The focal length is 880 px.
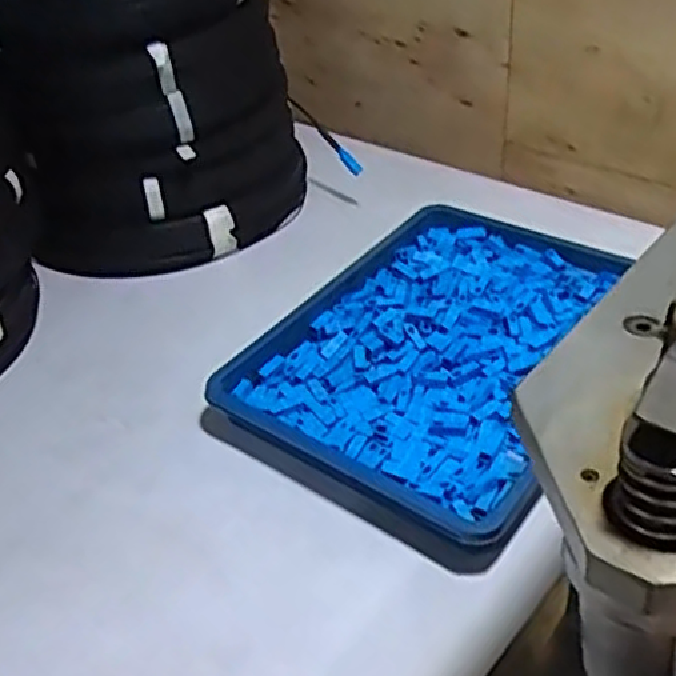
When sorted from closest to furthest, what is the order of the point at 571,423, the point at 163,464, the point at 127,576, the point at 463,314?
the point at 571,423 < the point at 127,576 < the point at 163,464 < the point at 463,314

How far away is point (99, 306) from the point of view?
78.3cm

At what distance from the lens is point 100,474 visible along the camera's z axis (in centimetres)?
61.9

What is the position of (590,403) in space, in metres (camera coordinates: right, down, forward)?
(0.094, 0.024, 0.335)

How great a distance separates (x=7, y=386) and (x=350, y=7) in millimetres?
650

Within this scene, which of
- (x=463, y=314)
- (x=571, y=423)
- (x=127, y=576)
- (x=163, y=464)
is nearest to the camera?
(x=571, y=423)

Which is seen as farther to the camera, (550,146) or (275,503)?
(550,146)

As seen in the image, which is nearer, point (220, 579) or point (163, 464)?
point (220, 579)

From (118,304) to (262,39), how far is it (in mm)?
273

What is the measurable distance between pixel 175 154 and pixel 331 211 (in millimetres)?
201

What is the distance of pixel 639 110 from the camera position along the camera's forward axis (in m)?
0.895

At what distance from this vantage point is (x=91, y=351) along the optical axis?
727 millimetres

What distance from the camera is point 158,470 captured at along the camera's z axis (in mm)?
626

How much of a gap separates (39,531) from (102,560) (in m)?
0.048

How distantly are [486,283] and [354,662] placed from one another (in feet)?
1.092

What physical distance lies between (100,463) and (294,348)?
0.170 metres

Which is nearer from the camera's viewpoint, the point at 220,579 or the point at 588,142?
the point at 220,579

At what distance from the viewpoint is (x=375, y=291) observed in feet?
2.382

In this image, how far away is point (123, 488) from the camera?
1.993 feet

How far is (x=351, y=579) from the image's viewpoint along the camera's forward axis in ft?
1.799

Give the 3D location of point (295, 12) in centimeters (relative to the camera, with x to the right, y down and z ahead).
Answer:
(-5.5, -41.7, 110.6)

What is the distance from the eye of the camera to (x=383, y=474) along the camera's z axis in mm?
581

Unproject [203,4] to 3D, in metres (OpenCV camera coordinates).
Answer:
(-0.111, -0.275, 0.708)
